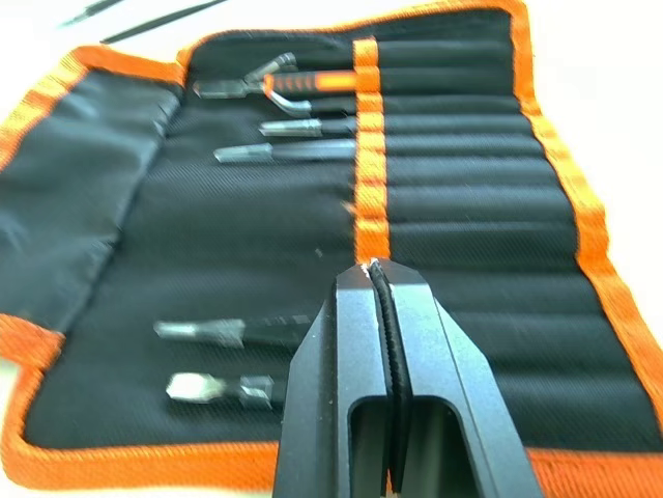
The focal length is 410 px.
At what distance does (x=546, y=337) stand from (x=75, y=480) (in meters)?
0.128

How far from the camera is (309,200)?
14.8 cm

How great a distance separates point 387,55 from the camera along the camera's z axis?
191 mm

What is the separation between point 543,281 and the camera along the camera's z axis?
12.5 cm

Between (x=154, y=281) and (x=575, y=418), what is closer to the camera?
(x=575, y=418)

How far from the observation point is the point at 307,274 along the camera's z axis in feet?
0.435

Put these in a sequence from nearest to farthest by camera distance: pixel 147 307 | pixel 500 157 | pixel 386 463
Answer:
pixel 386 463 → pixel 147 307 → pixel 500 157

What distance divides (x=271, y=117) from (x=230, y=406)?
0.415 ft

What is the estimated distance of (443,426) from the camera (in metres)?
0.058

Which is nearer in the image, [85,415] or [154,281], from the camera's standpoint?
[85,415]

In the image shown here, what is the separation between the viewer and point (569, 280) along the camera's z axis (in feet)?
0.407

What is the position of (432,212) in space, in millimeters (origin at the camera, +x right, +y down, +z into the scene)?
(35, -12, 140)

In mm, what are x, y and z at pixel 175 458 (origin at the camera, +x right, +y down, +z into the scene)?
(-38, 52, 99)

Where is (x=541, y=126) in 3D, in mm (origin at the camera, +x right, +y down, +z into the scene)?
(88, -50, 167)

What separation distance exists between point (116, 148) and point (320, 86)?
0.304 feet

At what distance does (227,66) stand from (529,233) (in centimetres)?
16.1

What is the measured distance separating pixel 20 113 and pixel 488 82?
197mm

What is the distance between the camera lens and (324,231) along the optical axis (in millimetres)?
140

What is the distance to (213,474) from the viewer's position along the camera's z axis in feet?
0.317

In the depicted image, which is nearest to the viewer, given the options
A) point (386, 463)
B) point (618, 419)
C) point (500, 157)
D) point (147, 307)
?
point (386, 463)

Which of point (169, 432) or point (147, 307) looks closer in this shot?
point (169, 432)

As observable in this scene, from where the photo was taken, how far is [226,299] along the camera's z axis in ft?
0.421

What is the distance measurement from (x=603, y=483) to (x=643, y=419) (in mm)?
20
